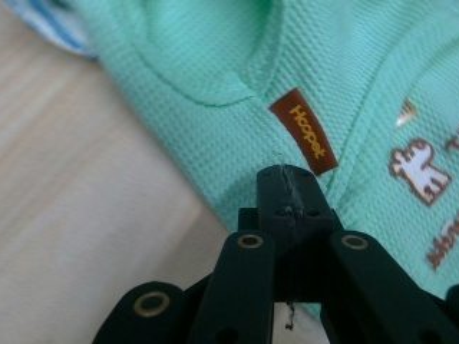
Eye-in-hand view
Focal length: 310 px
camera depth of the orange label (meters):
0.102
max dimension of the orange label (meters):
0.028
